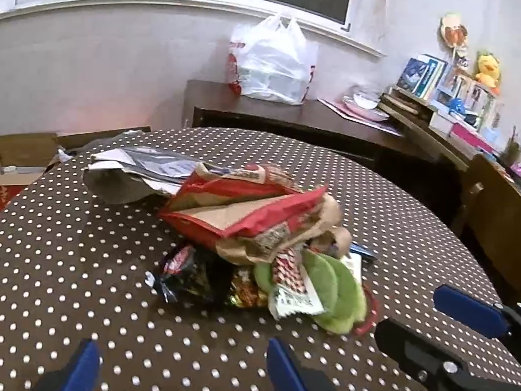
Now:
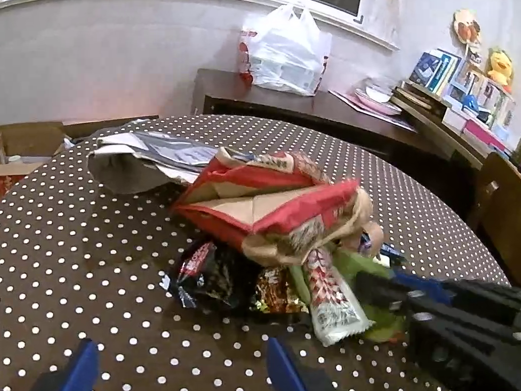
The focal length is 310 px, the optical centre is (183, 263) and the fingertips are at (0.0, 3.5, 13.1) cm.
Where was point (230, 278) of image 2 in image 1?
[207, 276]
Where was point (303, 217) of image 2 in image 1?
[270, 223]
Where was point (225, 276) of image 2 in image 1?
[203, 274]
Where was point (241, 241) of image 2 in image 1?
[215, 244]
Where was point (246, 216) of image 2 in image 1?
[220, 222]
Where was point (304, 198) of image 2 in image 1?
[272, 206]
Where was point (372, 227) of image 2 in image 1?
[340, 230]
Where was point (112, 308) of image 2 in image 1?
[105, 303]
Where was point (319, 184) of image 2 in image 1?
[289, 193]
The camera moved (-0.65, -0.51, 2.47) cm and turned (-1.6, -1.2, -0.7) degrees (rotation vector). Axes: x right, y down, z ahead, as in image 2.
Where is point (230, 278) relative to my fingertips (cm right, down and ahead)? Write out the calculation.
Match in image 1: (207, 276)
Lens distortion: small
With the camera's turn undone = (207, 276) rotated by (1.6, 1.2, 0.7) degrees = (213, 268)
Shift in x = 213 - 230 = -17 px
Pixels from centre = 213 - 183 = 30 px
Depth = (focal length × move right - pixels from centre × move ahead) / shift = (310 × (-0.65) - 30 × 2.47) / (-17) = (-201.5 - 74.1) / (-17) = -275.6 / (-17) = 16.2 cm
Right of the camera = (x - centre x) × depth / focal length = (230 - 183) × 16.2 / 310 = 2.5 cm
Down from the camera = (y - centre y) × depth / focal length = (278 - 263) × 16.2 / 310 = 0.8 cm
Offset = (right, down, depth) - fingertips = (2.5, 0.8, 16.2) - (0.0, 3.5, 13.1) = (2.5, -2.7, 3.1) cm
Between the fingers? no
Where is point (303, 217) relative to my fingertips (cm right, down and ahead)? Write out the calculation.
Match in image 1: (270, 223)
Lens distortion: too large to triangulate
Estimated depth ≈ 13.9 cm
Right of the camera ≈ 5.8 cm
Down from the camera ≈ -2.2 cm
Offset = (right, down, depth) - fingertips = (5.8, -2.2, 13.9) - (0.0, 3.5, 13.1) = (5.8, -5.7, 0.8) cm
Between the fingers? no
